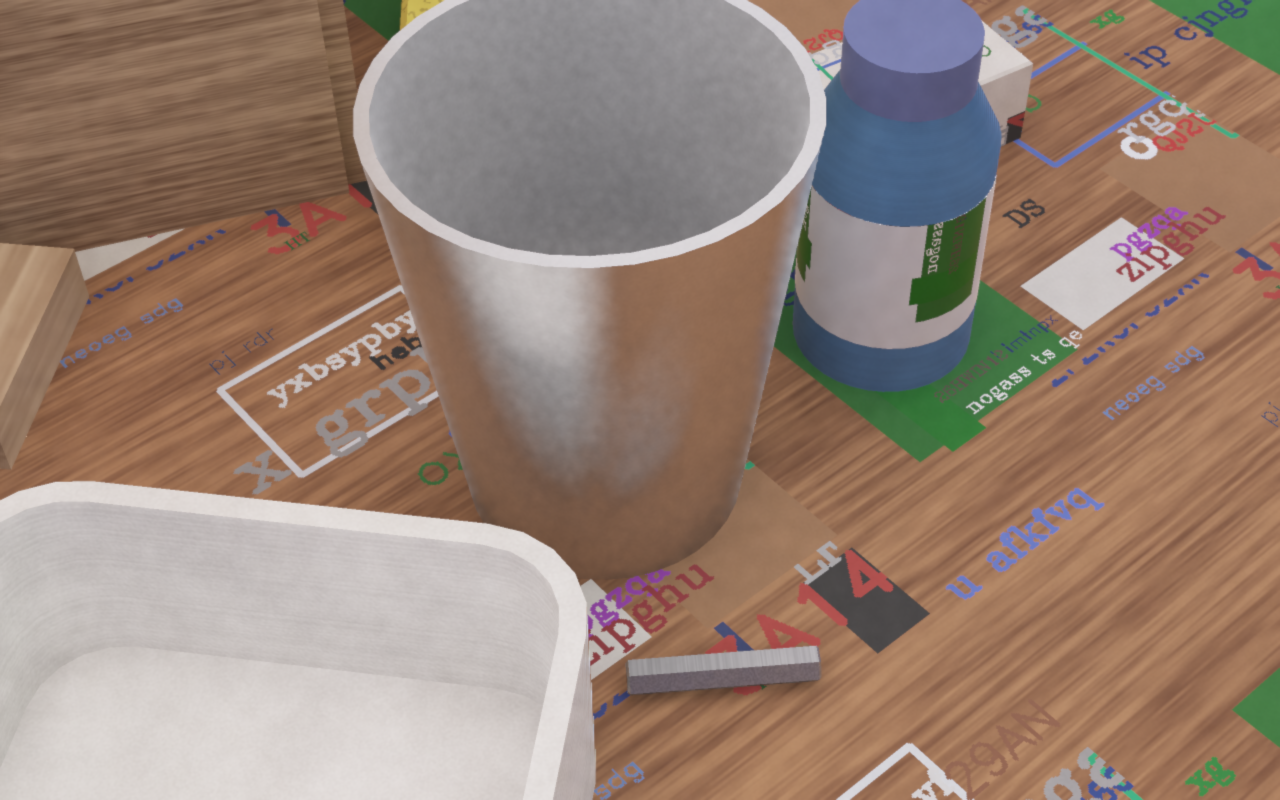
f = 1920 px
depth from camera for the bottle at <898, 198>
The bottle at <898, 198> lies at roughly 41.7 cm from the camera.
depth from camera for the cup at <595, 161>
The cup at <595, 161> lies at roughly 42.4 cm from the camera.
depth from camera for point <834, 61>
Point <834, 61> lies at roughly 50.5 cm from the camera.
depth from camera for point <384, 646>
Point <384, 646> lies at roughly 39.7 cm from the camera.
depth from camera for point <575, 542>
Point <575, 542> lies at roughly 41.3 cm from the camera.
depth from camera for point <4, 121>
Point <4, 121> lies at roughly 46.5 cm from the camera.
